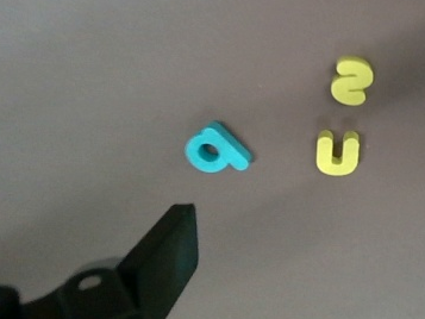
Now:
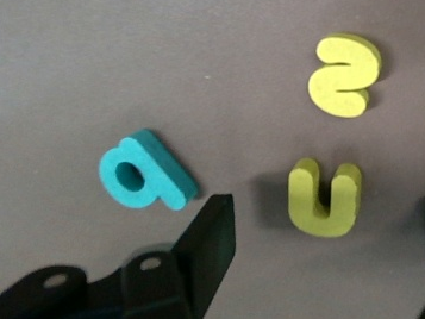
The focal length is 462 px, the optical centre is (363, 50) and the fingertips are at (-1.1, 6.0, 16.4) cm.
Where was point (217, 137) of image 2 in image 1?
[267, 122]
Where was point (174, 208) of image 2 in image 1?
[240, 169]
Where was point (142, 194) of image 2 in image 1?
[217, 163]
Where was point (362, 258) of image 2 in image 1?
[360, 185]
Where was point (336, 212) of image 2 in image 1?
[345, 160]
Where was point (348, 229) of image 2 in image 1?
[353, 169]
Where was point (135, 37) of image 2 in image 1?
[209, 62]
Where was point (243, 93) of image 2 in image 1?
[284, 94]
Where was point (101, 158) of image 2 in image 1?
[188, 142]
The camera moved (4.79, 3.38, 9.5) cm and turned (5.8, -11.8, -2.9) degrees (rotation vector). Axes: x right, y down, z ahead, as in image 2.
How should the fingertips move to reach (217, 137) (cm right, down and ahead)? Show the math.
Same point in image 1: (267, 122)
Lens distortion: small
Corrected for the turn = (267, 122) rotated by (-5.8, 11.8, 2.9) degrees = (358, 166)
Shift in x = 358 - 217 = 141 px
Pixels from centre = 358 - 363 = -5 px
Depth = (focal length × move right - pixels from centre × move ahead) / shift = (462 × 4.79 - (-5) × 9.5) / 141 = (2212.98 - (-47.5)) / 141 = 2260.48 / 141 = 16.0 cm
Right of the camera = (x - centre x) × depth / focal length = (217 - 363) × 16.0 / 462 = -5.1 cm
Down from the camera = (y - centre y) × depth / focal length = (137 - 50) × 16.0 / 462 = 3.0 cm
Offset = (right, down, depth) - fingertips = (-5.1, 3.0, 16.0) - (-1.1, 6.0, 16.4) = (-4.0, -3.0, -0.4) cm
Between the fingers? no
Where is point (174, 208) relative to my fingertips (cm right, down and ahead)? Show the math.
Same point in image 1: (240, 169)
Lens distortion: small
Corrected for the turn = (240, 169) rotated by (-5.8, 11.8, 2.9) degrees = (329, 211)
Shift in x = 329 - 174 = 155 px
Pixels from centre = 329 - 363 = -34 px
Depth = (focal length × move right - pixels from centre × move ahead) / shift = (462 × 4.79 - (-34) × 9.5) / 155 = (2212.98 - (-323)) / 155 = 2535.98 / 155 = 16.4 cm
Right of the camera = (x - centre x) × depth / focal length = (174 - 363) × 16.4 / 462 = -6.7 cm
Down from the camera = (y - centre y) × depth / focal length = (208 - 50) × 16.4 / 462 = 5.6 cm
Offset = (right, down, depth) - fingertips = (-6.7, 5.6, 16.4) - (-1.1, 6.0, 16.4) = (-5.6, -0.4, 0.0) cm
Between the fingers? no
